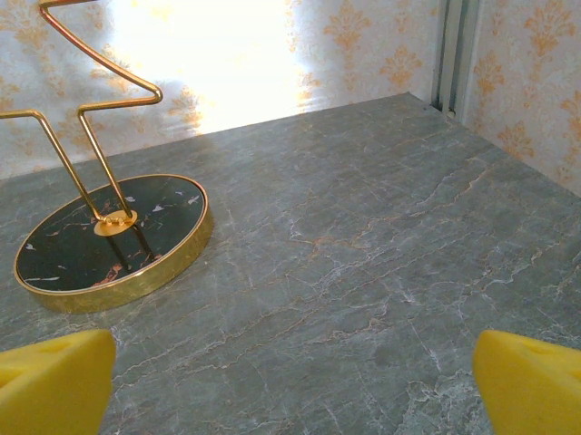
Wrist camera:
which farther point (306, 145) vs point (123, 398) = point (306, 145)
proximity winner point (76, 19) vs point (275, 314) = point (275, 314)
estimated depth of point (566, 261) = 229 mm
depth reading for point (444, 417) = 165 mm
